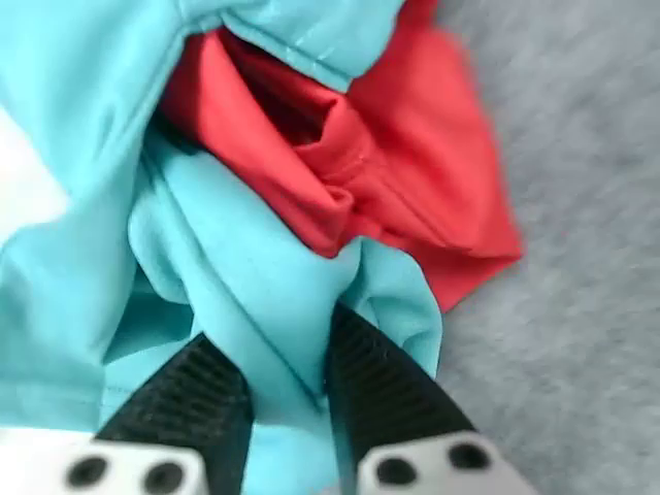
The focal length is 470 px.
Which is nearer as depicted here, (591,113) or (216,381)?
(216,381)

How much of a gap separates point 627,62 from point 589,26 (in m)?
0.022

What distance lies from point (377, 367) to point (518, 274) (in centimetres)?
13.2

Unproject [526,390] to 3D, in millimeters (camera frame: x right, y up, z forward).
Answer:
(95, -71, 222)

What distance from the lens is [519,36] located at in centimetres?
18.9

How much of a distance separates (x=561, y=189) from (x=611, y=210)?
0.080 feet

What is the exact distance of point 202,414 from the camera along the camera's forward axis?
88 mm

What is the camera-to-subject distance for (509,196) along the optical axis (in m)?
0.202

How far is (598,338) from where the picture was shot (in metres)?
0.217

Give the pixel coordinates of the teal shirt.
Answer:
[238, 258]

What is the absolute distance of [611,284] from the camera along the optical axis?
211mm

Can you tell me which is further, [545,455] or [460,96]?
[545,455]

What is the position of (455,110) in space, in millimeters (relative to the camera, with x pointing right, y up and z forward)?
(48, 48, 172)

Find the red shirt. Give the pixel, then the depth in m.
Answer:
(413,175), 0.172 m

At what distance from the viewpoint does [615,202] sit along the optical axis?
20.3cm

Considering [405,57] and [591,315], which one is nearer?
[405,57]

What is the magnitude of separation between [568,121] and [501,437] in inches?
5.88

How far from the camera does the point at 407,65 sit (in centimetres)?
16.9

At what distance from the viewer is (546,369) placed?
22.0 centimetres

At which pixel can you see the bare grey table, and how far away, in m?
(578, 308), 0.213 m
